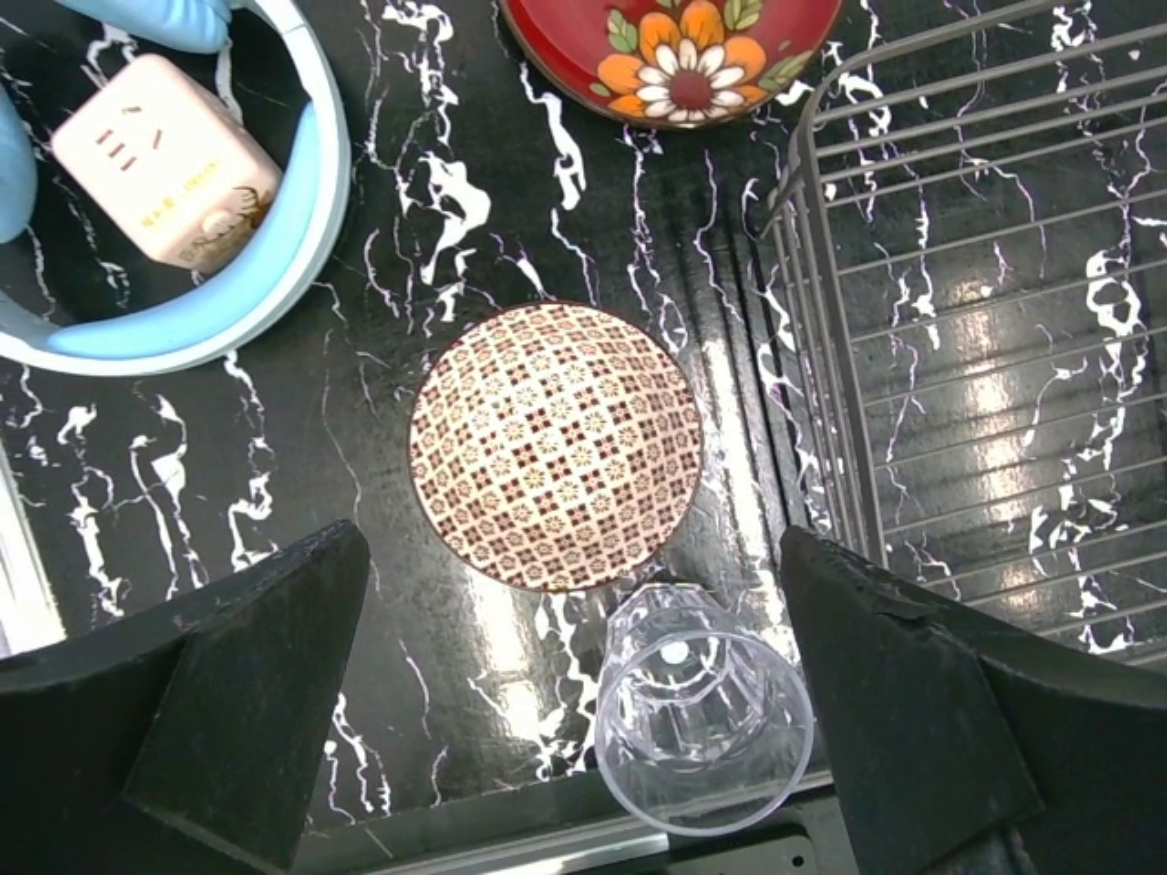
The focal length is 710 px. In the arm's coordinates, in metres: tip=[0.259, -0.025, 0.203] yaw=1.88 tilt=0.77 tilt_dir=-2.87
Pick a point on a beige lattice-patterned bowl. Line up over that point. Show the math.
Beige lattice-patterned bowl: pixel (557, 423)
Going straight down, the gripper lands at: (569, 467)
Error right in the image ≈ -0.004 m
Error up in the image ≈ 0.016 m
Image right, in the arm's axes = (cos(yaw), sin(yaw)) = (cos(1.88), sin(1.88)) = (-0.304, 0.953)
Image up, in the arm's axes = (-sin(yaw), cos(yaw)) = (-0.953, -0.304)
Move = error right × image right + error up × image up = -0.004 × (-0.304, 0.953) + 0.016 × (-0.953, -0.304) = (-0.014, -0.009) m
Target = tip + move = (0.259, -0.025) + (-0.014, -0.009) = (0.245, -0.034) m
Length of the move = √((-0.014)² + (-0.009)²) = 0.017 m
Lined up to begin with (within 0.02 m)? 0.017 < 0.02, so yes
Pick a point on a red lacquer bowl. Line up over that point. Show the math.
Red lacquer bowl: pixel (646, 62)
Going straight down, the gripper lands at: (569, 467)
Error right in the image ≈ 0.034 m
Error up in the image ≈ 0.173 m
Image right, in the arm's axes = (cos(yaw), sin(yaw)) = (cos(1.88), sin(1.88)) = (-0.304, 0.953)
Image up, in the arm's axes = (-sin(yaw), cos(yaw)) = (-0.953, -0.304)
Move = error right × image right + error up × image up = 0.034 × (-0.304, 0.953) + 0.173 × (-0.953, -0.304) = (-0.175, -0.020) m
Target = tip + move = (0.259, -0.025) + (-0.175, -0.020) = (0.084, -0.045) m
Length of the move = √((-0.175)² + (-0.020)²) = 0.176 m
Lined up to begin with (within 0.02 m)? 0.176 ≥ 0.02, so no
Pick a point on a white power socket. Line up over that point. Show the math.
White power socket: pixel (155, 150)
Going straight down, the gripper lands at: (569, 467)
Error right in the image ≈ -0.156 m
Error up in the image ≈ 0.116 m
Image right, in the arm's axes = (cos(yaw), sin(yaw)) = (cos(1.88), sin(1.88)) = (-0.304, 0.953)
Image up, in the arm's axes = (-sin(yaw), cos(yaw)) = (-0.953, -0.304)
Move = error right × image right + error up × image up = -0.156 × (-0.304, 0.953) + 0.116 × (-0.953, -0.304) = (-0.063, -0.184) m
Target = tip + move = (0.259, -0.025) + (-0.063, -0.184) = (0.196, -0.209) m
Length of the move = √((-0.063)² + (-0.184)²) = 0.194 m
Lined up to begin with (within 0.02 m)? 0.194 ≥ 0.02, so no
